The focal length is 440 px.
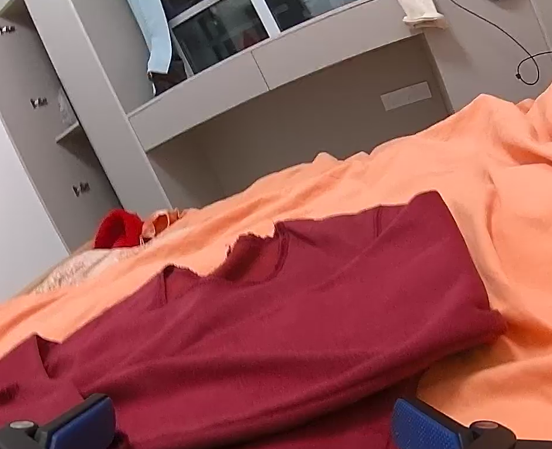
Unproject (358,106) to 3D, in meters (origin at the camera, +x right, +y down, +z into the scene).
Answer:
(0.410, -0.594, 2.098)

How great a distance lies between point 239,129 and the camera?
91.14 inches

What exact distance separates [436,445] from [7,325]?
28.91 inches

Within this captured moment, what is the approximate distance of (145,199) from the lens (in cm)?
203.6

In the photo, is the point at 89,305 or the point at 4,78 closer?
the point at 89,305

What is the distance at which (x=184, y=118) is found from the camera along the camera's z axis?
1.845 m

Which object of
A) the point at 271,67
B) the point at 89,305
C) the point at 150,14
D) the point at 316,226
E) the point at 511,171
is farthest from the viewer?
the point at 150,14

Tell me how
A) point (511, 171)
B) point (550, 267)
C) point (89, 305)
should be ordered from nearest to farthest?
point (550, 267) < point (511, 171) < point (89, 305)

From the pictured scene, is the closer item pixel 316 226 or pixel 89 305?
pixel 316 226

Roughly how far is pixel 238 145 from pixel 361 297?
85.50 inches

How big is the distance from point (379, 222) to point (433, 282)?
12.0 cm

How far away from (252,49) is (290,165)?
0.783 meters

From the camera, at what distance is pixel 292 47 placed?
1.610 meters

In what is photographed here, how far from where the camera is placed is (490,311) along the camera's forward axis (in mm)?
189

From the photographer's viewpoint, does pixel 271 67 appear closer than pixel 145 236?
No

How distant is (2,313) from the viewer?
0.720 metres

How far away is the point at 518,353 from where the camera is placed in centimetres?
18.0

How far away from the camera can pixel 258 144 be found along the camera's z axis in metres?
2.322

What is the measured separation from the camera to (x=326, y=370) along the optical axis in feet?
0.663

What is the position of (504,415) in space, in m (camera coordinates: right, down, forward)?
(0.091, 0.070, 0.141)

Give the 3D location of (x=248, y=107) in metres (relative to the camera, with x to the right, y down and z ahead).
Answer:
(-0.140, -0.623, 2.250)

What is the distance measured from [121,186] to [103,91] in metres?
0.480

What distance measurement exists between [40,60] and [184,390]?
251.5 cm
